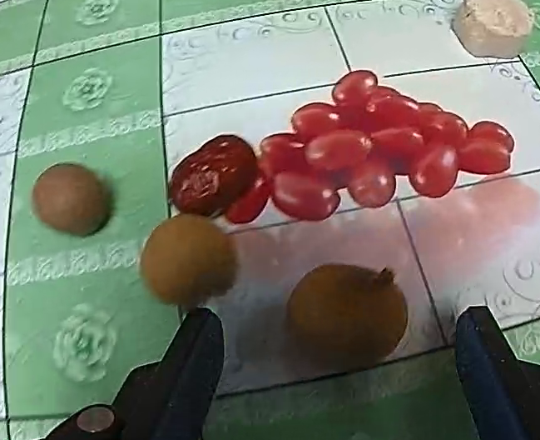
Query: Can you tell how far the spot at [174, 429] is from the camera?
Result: Its depth is about 8.7 centimetres.
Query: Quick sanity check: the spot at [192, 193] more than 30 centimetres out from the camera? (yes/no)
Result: No
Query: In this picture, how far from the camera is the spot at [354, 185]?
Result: Maybe 15.3 centimetres.
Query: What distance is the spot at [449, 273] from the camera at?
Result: 13.6 centimetres or so.
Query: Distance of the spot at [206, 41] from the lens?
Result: Depth: 19.0 centimetres.
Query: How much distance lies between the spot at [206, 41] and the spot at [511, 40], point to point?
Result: That's roughly 11.5 centimetres.
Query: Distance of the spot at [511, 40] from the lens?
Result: It's roughly 16.3 centimetres from the lens.
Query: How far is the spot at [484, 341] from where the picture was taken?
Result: Approximately 9.7 centimetres.
